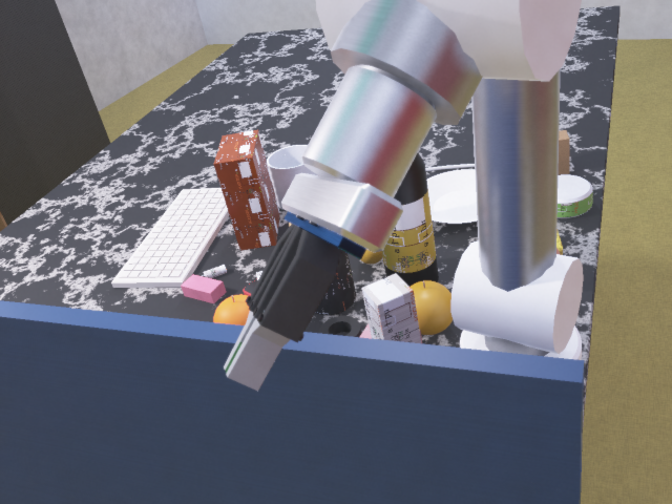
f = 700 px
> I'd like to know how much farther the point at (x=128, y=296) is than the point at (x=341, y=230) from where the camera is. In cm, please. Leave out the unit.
80.6
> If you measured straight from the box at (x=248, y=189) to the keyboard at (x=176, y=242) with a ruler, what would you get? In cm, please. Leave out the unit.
18.5
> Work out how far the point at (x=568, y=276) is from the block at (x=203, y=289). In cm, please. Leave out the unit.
55.5
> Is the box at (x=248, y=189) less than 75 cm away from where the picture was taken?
Nope
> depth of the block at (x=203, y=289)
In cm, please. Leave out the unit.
107.0
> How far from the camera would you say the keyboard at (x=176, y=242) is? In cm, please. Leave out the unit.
121.3
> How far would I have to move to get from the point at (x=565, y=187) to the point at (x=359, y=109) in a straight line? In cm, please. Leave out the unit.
81.0
